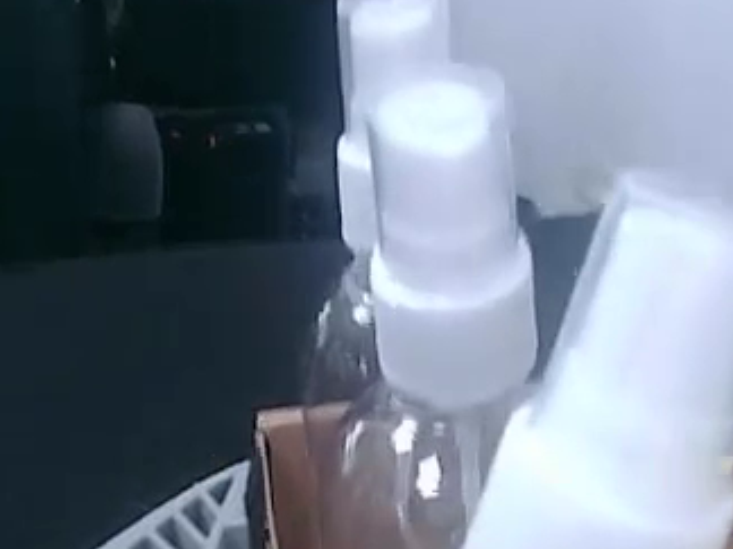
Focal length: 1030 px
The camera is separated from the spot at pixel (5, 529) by 306mm.
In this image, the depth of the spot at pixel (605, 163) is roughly 1366mm.
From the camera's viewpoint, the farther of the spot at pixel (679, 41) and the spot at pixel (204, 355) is the spot at pixel (679, 41).
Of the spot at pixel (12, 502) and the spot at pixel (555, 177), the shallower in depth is the spot at pixel (12, 502).
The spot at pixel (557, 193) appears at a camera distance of 1491mm.
